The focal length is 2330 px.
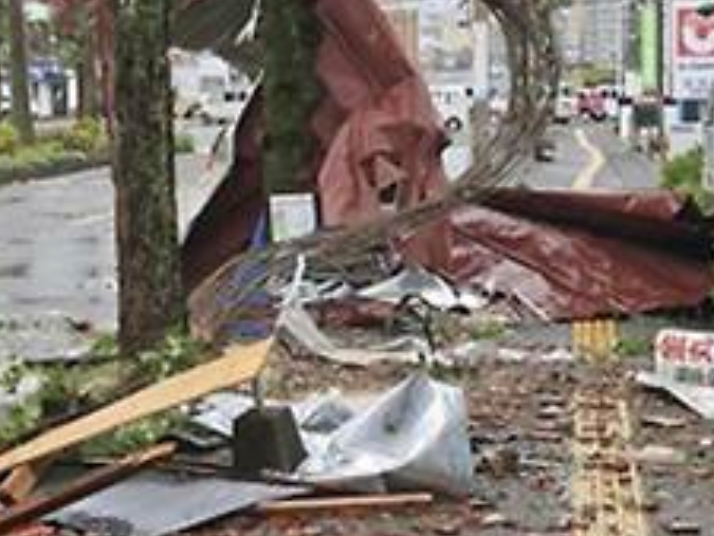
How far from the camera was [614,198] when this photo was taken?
18.5 meters

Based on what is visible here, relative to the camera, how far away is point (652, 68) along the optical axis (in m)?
55.5

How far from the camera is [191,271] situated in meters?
19.7

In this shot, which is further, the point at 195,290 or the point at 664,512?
the point at 195,290

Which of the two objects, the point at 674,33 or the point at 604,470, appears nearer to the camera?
the point at 604,470

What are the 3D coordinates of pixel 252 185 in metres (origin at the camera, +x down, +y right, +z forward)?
(-0.71, -0.90, 20.09)

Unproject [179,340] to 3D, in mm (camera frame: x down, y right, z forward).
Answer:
(419, -1016, 13381)

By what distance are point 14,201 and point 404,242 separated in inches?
948

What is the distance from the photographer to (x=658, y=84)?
48.6m

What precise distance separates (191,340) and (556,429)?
2.33m

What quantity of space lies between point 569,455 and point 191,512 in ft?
8.86

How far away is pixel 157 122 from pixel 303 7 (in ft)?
20.1

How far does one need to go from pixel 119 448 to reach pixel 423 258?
8.25 meters

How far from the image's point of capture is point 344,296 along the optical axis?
56.1 ft

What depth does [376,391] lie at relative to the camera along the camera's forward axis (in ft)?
44.0

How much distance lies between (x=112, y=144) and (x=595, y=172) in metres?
30.9

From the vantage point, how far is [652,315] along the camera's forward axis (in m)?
17.7

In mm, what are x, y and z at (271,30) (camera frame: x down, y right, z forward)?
(-2017, -724, 19827)

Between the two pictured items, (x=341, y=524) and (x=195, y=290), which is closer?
(x=341, y=524)

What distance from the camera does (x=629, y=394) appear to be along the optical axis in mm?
13929

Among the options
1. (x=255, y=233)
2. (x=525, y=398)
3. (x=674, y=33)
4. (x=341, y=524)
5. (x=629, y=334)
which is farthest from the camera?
(x=674, y=33)

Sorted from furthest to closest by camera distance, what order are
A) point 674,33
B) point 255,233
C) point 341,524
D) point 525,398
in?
1. point 674,33
2. point 255,233
3. point 525,398
4. point 341,524

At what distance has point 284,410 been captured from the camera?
35.3ft
